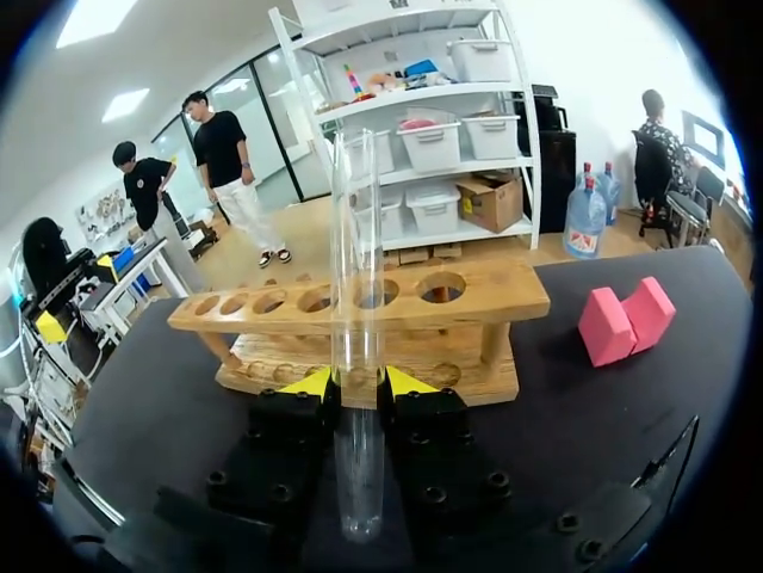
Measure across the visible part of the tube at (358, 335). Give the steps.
Actual size ≈ 2.2 cm
Edge pixels: (332, 335), (383, 335)
Size in the image = 383 - 332 = 51 px
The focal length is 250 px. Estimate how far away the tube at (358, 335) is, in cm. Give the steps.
Depth = focal length * actual size / size in the image = 250 * 2.2 / 51 = 10.8 cm
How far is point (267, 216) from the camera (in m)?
1.962
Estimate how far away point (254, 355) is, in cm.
20.2
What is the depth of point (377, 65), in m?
1.212
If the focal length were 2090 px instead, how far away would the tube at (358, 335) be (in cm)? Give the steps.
Depth = focal length * actual size / size in the image = 2090 * 2.2 / 51 = 90.2 cm
